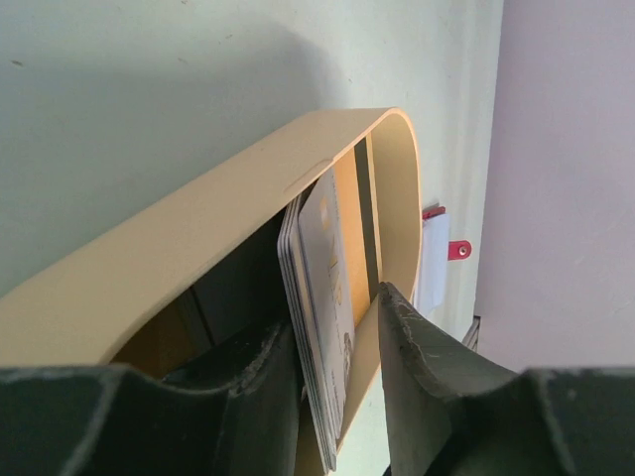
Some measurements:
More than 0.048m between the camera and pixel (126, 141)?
Yes

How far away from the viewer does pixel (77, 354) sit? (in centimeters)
7

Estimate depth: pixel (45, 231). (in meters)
0.10

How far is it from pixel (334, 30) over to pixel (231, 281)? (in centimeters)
14

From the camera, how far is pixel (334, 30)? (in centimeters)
20

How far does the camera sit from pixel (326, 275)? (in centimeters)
14

